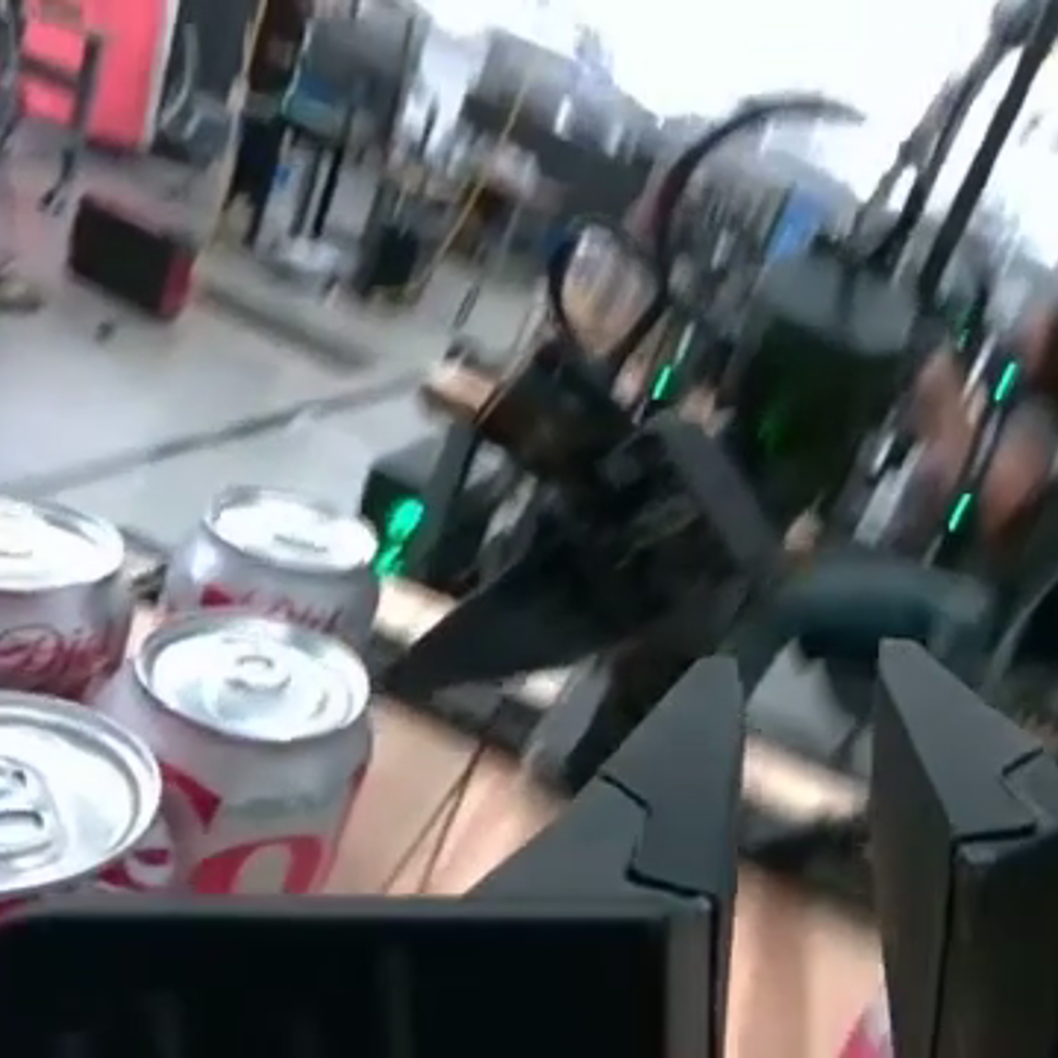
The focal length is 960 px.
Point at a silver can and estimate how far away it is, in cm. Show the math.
Position in the image: (277, 553)
Opposite edges: (186, 543), (377, 578)
Apparent size = sqrt((377 - 186)**2 + (578 - 543)**2) = 194 px
Real size ~ 5.3 cm
Distance from the camera = focal length * real size / apparent size = 960 * 5.3 / 194 = 26.2 cm
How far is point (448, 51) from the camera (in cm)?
506.9
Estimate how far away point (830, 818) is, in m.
0.731
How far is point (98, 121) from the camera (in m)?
4.924
